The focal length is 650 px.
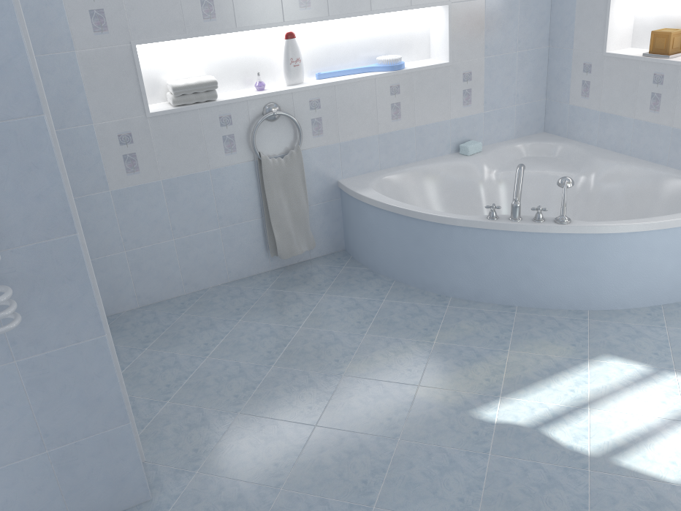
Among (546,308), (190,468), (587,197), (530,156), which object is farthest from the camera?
(530,156)

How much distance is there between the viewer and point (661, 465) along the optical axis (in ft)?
7.16

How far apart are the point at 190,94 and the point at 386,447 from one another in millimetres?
1974

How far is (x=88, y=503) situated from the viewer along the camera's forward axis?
7.01 feet

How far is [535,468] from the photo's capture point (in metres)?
2.22

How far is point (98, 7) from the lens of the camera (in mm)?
2915

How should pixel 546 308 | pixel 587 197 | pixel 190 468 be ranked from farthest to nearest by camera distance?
pixel 587 197 > pixel 546 308 > pixel 190 468

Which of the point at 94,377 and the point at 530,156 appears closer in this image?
the point at 94,377

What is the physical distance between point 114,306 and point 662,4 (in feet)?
11.1

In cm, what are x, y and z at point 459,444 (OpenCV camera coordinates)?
(43, 69, 236)

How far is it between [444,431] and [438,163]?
195 cm

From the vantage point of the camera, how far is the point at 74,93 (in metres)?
3.00

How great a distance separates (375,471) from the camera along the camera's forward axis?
89.3 inches

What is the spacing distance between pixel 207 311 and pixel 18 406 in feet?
4.99

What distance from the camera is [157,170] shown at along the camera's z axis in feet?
10.8

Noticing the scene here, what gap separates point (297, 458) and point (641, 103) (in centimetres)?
271

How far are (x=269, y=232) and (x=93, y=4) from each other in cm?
142

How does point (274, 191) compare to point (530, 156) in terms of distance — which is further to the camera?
point (530, 156)

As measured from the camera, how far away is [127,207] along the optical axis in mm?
3289

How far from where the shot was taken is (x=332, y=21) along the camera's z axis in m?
3.62

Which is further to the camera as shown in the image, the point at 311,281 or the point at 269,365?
the point at 311,281

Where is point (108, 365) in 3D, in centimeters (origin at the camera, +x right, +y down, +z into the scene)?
(-71, 34, 200)

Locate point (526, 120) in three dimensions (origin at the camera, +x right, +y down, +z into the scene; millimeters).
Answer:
(1220, -881, 4232)
